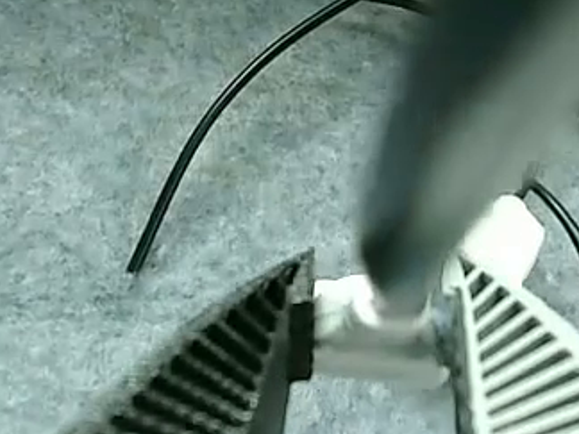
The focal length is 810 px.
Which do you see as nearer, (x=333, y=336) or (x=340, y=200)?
(x=333, y=336)

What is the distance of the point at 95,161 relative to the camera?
0.233 m

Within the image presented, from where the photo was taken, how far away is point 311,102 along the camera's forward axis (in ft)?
0.863

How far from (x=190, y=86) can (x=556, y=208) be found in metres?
0.125

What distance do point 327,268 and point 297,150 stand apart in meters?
0.040

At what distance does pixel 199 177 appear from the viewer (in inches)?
9.45

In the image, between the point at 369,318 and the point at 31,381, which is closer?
the point at 369,318

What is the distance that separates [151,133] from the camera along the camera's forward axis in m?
0.242

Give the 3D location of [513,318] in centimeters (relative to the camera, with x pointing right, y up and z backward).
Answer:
(3.1, -1.4, -10.9)

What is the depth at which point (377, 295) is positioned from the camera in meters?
0.127

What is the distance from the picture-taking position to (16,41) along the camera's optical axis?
0.800 feet

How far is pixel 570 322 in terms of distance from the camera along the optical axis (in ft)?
0.823

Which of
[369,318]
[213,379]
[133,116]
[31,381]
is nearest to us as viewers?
[213,379]

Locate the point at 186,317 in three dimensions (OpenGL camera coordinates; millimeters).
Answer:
(-27, -26, -220)

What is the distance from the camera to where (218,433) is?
0.094 meters

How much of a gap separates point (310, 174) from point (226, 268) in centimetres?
4.2

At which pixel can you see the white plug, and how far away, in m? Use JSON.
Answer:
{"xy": [365, 349], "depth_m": 0.128}

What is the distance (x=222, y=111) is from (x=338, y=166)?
44 mm
